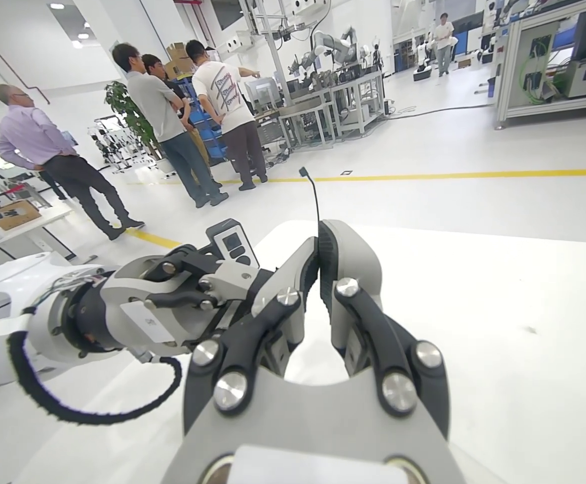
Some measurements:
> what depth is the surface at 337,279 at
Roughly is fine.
That's 4 in.
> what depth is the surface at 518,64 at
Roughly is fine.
That's 73 in.
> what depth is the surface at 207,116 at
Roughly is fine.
That's 183 in.
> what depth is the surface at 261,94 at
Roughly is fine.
That's 156 in.
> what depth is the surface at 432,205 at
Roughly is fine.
That's 63 in.
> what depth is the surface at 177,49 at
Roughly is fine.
That's 166 in.
